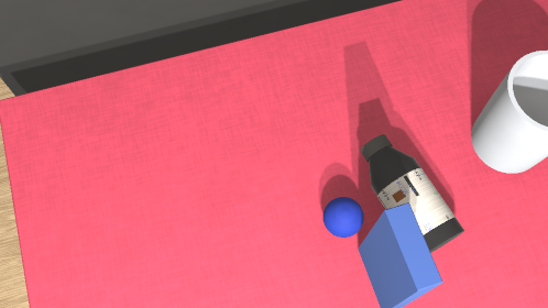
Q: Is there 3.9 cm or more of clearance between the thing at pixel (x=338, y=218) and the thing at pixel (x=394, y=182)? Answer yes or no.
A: No.
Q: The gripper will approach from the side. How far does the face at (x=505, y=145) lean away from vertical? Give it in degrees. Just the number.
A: 2
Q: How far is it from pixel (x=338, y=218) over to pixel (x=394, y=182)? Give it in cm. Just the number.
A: 6.4
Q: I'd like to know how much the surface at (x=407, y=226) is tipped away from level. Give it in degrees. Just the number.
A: 0
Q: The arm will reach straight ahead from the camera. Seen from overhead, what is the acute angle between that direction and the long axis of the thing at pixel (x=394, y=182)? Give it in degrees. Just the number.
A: 34
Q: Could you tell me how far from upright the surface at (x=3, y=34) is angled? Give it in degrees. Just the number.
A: 0
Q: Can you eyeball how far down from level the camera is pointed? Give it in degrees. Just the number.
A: 68
